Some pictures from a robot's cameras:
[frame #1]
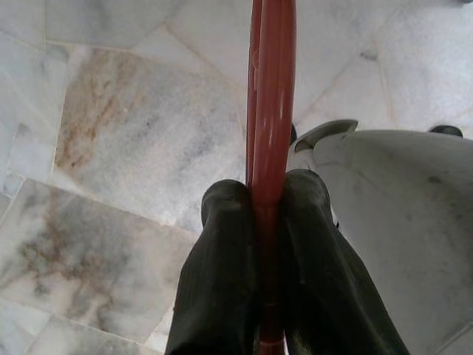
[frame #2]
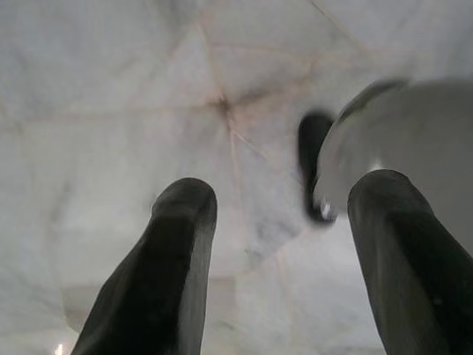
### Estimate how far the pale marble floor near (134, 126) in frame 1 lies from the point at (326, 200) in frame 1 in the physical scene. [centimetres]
60.1

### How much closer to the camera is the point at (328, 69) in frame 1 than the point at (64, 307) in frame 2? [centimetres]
16.0

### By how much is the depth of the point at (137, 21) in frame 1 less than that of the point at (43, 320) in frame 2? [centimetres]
15.5

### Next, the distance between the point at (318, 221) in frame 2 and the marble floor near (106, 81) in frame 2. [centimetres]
43.1

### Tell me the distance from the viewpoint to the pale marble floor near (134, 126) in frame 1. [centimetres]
61.8

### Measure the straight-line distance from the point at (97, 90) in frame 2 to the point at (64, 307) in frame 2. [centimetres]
42.9

